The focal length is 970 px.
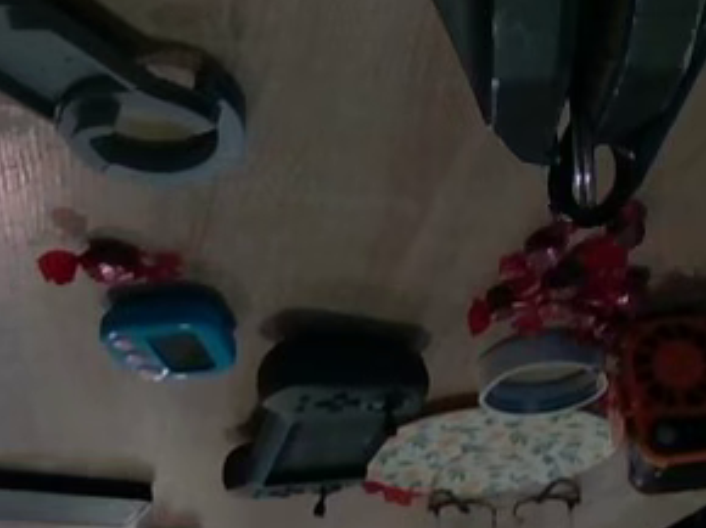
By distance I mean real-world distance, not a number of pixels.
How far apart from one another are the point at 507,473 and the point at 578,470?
5.4 cm

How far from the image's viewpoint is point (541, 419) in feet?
1.99

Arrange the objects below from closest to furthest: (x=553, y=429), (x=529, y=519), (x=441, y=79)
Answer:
(x=441, y=79)
(x=553, y=429)
(x=529, y=519)

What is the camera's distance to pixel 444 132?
35.9cm

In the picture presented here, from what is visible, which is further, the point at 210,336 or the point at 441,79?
the point at 210,336

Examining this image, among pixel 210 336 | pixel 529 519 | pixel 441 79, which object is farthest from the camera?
pixel 529 519

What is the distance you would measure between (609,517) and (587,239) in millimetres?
489

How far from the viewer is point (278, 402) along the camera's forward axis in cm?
48.9

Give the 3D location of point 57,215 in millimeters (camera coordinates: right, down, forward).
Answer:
(-114, -19, 392)

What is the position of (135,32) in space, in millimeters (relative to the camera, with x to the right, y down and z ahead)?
(-67, -73, 312)

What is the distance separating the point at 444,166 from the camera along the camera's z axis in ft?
1.24

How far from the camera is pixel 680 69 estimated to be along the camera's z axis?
3.10 inches

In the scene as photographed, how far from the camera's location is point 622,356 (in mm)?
489

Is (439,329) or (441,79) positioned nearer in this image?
(441,79)

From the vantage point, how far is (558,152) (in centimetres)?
9.6

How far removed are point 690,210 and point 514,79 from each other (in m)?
0.36

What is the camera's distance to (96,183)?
37.5 centimetres

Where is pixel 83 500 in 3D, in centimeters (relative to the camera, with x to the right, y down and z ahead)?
(-17.8, 15.9, 67.5)

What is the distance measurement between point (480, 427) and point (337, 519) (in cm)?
23.1

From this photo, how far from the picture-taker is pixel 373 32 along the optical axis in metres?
0.31

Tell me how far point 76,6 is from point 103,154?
5.9 cm

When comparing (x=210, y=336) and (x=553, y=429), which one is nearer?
(x=210, y=336)

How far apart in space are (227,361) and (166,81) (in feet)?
0.65
